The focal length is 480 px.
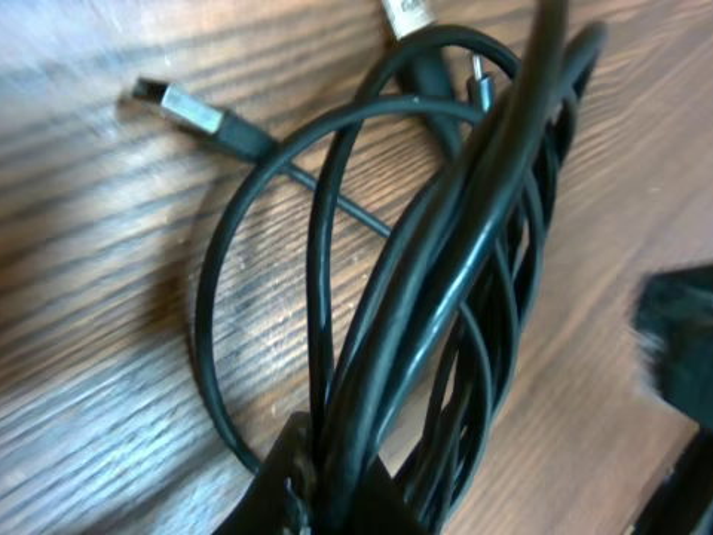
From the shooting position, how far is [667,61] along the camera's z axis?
0.235 meters

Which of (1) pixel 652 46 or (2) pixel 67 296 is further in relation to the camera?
(1) pixel 652 46

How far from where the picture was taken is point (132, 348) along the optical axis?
104mm

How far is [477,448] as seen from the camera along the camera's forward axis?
0.142 metres

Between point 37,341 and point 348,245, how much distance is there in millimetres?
78

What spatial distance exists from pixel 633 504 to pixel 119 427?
0.341 m

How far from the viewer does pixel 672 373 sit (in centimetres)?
9.2

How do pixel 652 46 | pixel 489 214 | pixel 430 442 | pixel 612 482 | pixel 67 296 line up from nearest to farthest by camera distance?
pixel 489 214
pixel 67 296
pixel 430 442
pixel 652 46
pixel 612 482

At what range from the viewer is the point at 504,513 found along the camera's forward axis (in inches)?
8.70

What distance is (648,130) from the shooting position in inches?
9.32

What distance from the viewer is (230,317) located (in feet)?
0.387

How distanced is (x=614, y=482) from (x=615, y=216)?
0.170m

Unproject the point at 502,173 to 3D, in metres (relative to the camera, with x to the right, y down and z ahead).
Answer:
(0.021, -0.014, 0.072)

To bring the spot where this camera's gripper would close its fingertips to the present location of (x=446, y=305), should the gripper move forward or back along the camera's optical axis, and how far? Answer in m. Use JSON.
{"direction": "back", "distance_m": 0.025}

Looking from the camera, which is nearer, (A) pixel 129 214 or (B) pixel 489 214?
(B) pixel 489 214

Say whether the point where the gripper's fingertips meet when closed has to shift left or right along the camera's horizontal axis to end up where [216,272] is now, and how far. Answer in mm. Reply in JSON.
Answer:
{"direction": "left", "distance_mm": 26}

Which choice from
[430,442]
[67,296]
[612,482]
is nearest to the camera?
[67,296]

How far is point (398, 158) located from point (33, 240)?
95 millimetres

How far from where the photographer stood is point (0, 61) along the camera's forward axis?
0.266 feet

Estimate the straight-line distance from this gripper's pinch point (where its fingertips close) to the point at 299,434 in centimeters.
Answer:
1.6

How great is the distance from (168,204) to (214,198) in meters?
0.011

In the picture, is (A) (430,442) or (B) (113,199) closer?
(B) (113,199)

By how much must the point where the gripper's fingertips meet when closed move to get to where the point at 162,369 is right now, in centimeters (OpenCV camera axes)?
(-3.9, -1.0, 1.5)

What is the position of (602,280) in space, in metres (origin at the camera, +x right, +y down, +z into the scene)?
(0.117, 0.006, 0.236)

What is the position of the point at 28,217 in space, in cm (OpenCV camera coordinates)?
(-6.2, -0.9, 8.8)

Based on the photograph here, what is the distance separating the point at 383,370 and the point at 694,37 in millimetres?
275

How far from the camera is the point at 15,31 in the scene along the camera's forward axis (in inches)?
3.21
